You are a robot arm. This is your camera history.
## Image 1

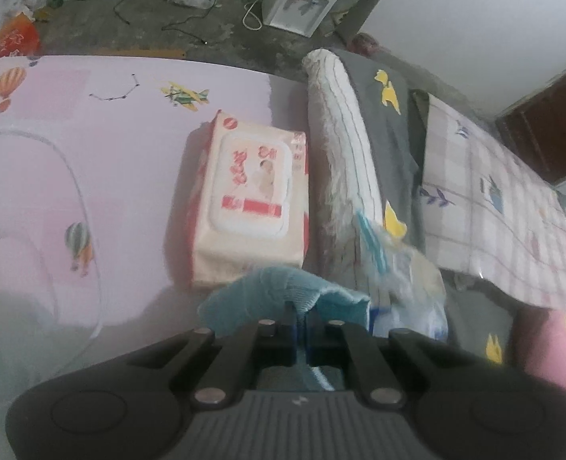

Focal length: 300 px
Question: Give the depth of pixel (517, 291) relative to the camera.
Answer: 39.8 cm

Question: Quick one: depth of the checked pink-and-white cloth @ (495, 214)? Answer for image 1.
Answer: 39.5 cm

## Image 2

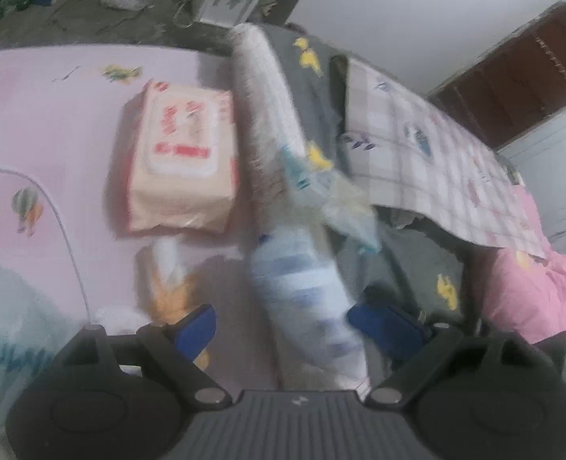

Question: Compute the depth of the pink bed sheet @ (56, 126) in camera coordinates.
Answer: 26.5 cm

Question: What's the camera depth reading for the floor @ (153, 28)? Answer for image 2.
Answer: 102.5 cm

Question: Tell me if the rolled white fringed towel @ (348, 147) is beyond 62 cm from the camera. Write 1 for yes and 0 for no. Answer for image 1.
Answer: 0

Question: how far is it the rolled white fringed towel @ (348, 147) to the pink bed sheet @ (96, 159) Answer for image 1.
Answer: 28.0 cm

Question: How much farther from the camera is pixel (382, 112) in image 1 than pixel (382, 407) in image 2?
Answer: 31.3 cm

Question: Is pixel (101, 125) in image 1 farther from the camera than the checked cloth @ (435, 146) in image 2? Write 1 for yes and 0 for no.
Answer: 0

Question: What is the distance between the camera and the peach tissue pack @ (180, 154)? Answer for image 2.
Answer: 28.0 cm

